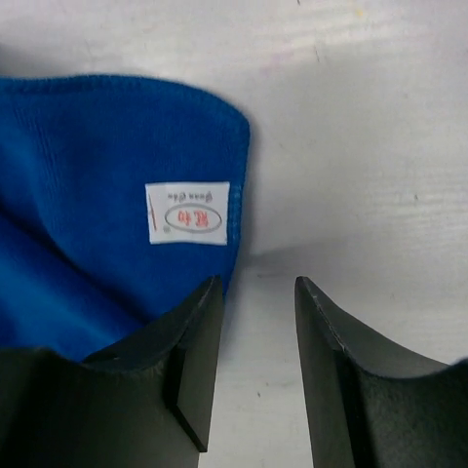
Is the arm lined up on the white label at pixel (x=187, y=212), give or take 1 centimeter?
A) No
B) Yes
A
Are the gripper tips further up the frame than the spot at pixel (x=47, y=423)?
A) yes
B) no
A
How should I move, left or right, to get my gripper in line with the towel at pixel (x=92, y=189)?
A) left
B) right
A
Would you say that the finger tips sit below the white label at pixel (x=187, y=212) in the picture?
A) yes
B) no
A
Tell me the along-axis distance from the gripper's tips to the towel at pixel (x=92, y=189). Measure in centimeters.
3.2 centimeters
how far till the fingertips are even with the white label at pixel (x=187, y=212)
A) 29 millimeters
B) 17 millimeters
A
